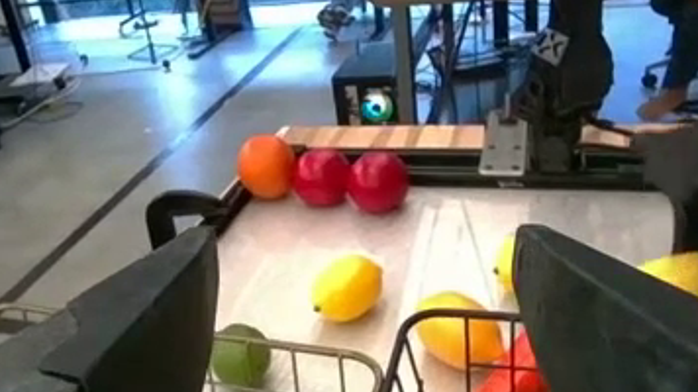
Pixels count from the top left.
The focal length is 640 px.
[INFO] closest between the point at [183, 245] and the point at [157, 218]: The point at [183, 245]
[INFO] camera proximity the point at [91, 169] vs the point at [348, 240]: The point at [348, 240]
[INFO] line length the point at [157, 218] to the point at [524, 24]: 2848 mm
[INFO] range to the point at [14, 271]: 2215 mm
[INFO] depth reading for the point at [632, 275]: 88 mm
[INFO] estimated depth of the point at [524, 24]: 3196 mm
